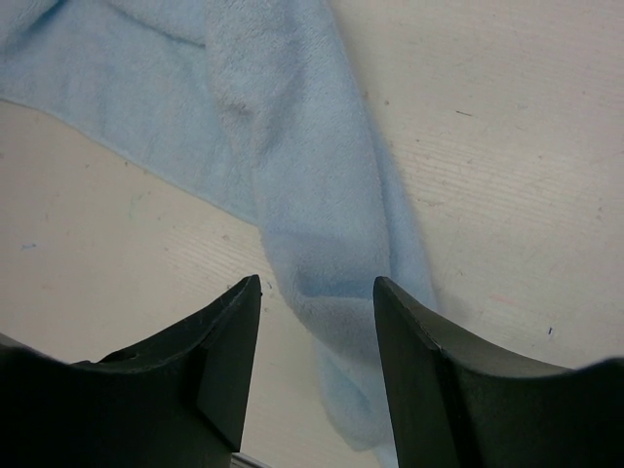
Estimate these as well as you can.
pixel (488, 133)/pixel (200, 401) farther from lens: Pixel (488, 133)
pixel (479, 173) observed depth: 23.3 cm
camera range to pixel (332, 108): 22.6 cm
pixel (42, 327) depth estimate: 31.6 cm
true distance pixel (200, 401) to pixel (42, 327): 32.0 cm
